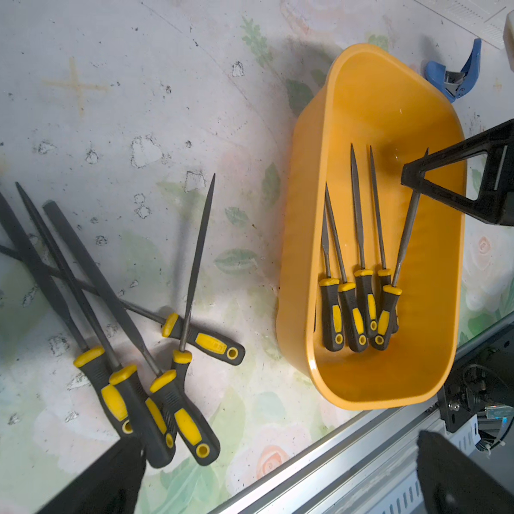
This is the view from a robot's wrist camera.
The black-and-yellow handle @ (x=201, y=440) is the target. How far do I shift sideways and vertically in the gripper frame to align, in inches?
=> Move 1.9 inches to the left and 3.2 inches down.
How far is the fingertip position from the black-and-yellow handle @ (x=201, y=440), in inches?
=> Distance is 4.3 inches.
